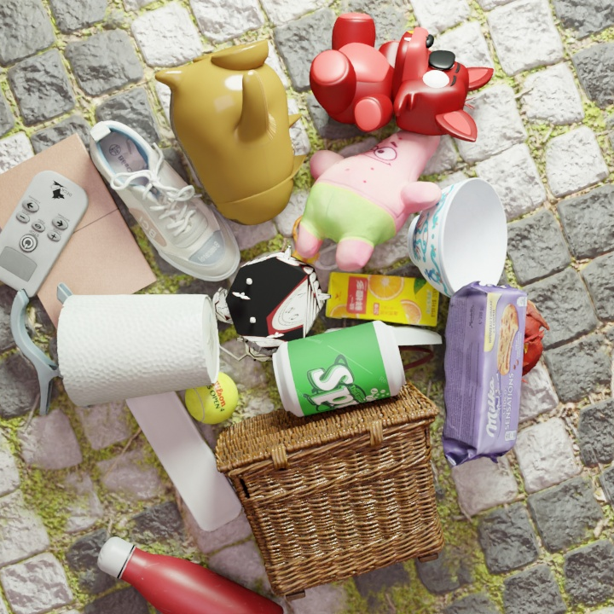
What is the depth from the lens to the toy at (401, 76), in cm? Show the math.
Opposite edges: (309, 83), (476, 124)
True span parallel to the image plane ≈ 19.9 cm
Apparent span = sqrt((476 - 309)^2 + (124 - 83)^2) = 172 px
Focal length ≈ 780 px
Distance = focal length * true span / apparent span = 780 * 19.9 / 172 = 90.2 cm
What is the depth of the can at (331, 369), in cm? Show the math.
Opposite edges: (276, 385), (400, 356)
True span parallel to the image plane ≈ 14.7 cm
Apparent span = sqrt((400 - 276)^2 + (385 - 356)^2) = 127 px
Distance = focal length * true span / apparent span = 780 * 14.7 / 127 = 90.3 cm
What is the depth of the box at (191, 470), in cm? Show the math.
Opposite edges: (148, 395), (225, 524)
True span parallel to the image plane ≈ 18.9 cm
Apparent span = sqrt((225 - 148)^2 + (524 - 395)^2) = 150 px
Distance = focal length * true span / apparent span = 780 * 18.9 / 150 = 98.3 cm
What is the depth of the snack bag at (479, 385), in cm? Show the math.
Opposite edges: (477, 282), (465, 462)
True span parallel to the image plane ≈ 19.9 cm
Apparent span = sqrt((477 - 465)^2 + (462 - 282)^2) = 180 px
Distance = focal length * true span / apparent span = 780 * 19.9 / 180 = 86.2 cm
